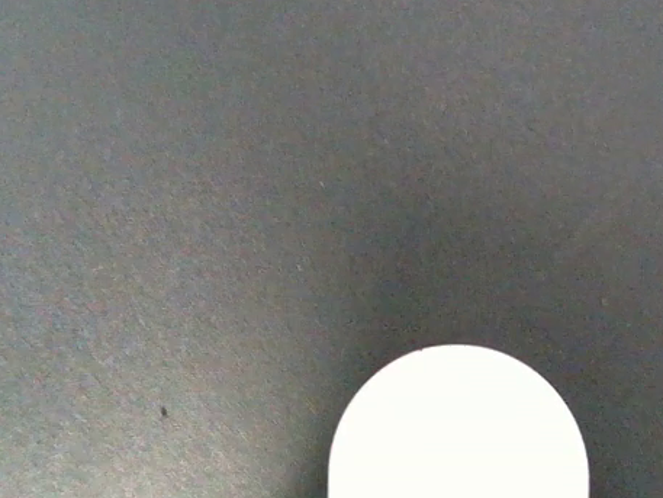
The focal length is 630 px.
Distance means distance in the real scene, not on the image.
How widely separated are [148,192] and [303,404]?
1.85 inches

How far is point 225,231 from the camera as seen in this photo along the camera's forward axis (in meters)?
0.116

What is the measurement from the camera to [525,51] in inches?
4.25

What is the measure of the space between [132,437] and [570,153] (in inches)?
3.65

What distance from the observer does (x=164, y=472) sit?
0.116 meters

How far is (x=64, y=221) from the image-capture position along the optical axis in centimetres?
12.1

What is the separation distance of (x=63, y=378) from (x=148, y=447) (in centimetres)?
2.0

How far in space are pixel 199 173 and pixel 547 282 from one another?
0.213 feet

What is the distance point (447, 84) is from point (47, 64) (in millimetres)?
72

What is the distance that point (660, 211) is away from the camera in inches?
4.06

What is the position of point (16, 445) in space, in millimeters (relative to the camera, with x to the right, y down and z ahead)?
(-56, 35, 121)

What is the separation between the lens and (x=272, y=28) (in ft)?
0.380

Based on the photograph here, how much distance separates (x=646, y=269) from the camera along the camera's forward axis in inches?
4.07

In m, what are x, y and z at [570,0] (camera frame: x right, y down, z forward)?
(0.043, -0.044, 0.107)

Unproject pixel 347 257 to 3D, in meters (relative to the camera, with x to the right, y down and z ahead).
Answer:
(0.003, 0.002, 0.112)

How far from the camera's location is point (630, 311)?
0.340ft

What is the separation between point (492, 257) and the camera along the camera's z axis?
108mm

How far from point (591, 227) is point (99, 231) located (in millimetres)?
88
